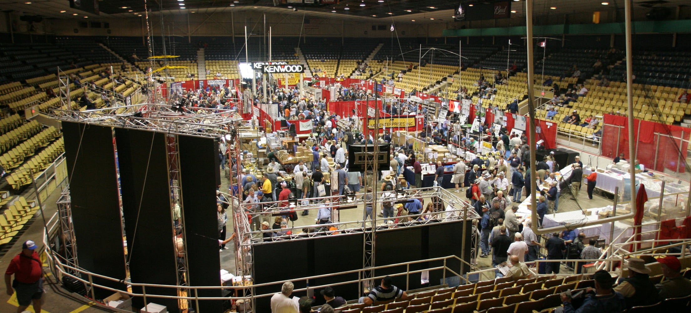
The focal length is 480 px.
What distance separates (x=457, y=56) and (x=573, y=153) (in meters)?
22.3

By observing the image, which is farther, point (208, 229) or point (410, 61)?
point (410, 61)

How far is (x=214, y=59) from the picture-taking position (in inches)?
1684

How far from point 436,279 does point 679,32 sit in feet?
61.5

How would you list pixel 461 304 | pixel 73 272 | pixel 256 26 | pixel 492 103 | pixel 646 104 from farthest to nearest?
pixel 256 26
pixel 492 103
pixel 646 104
pixel 73 272
pixel 461 304

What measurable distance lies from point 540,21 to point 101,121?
80.6ft

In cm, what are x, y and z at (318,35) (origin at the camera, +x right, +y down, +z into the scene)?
(-274, -1237, 4875)

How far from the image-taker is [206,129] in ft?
27.3

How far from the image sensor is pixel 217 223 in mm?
8078

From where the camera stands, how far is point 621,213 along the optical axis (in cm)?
998

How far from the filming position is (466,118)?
894 inches

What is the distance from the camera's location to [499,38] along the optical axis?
3644cm

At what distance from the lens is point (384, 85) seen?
33.6 metres

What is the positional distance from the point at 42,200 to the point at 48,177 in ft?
4.18

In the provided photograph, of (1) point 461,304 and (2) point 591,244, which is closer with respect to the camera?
(1) point 461,304

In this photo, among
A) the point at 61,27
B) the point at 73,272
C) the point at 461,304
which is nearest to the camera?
the point at 461,304

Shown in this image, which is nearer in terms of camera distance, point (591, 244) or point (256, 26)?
point (591, 244)

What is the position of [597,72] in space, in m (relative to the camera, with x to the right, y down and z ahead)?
(13.29, -4.44, 25.09)

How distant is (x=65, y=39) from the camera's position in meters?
35.4

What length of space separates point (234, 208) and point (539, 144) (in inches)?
534

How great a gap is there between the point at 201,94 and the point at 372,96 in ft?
40.8

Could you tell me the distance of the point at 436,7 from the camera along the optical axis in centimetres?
2881

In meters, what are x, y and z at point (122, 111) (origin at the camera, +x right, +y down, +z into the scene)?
(-8.62, -1.74, 18.38)
